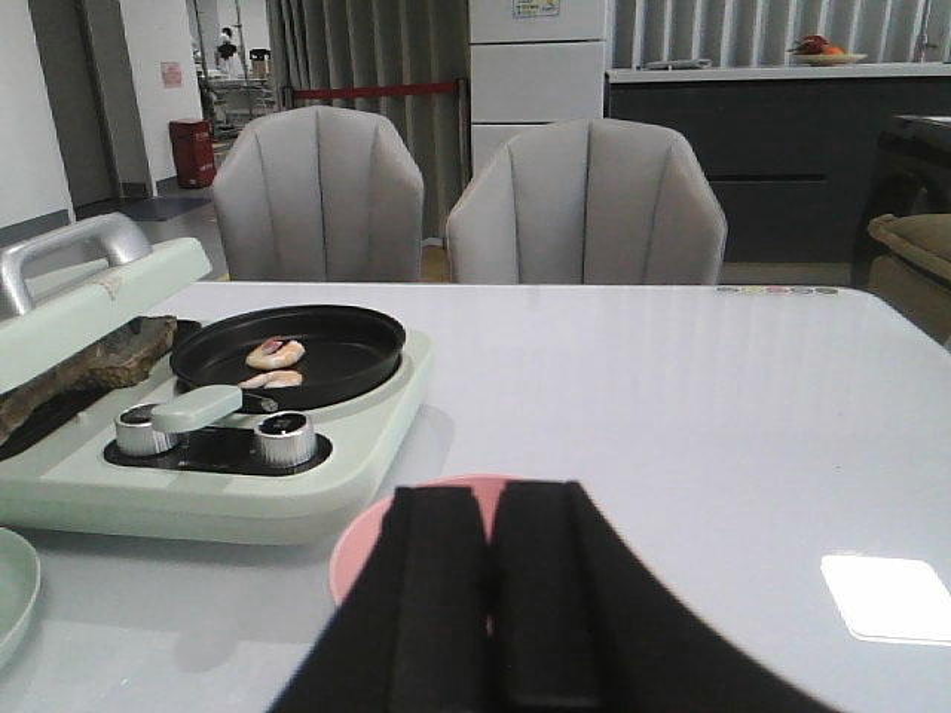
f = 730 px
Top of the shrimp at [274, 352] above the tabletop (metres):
0.067
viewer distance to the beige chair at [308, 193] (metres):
1.789
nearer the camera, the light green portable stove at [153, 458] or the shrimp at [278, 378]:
light green portable stove
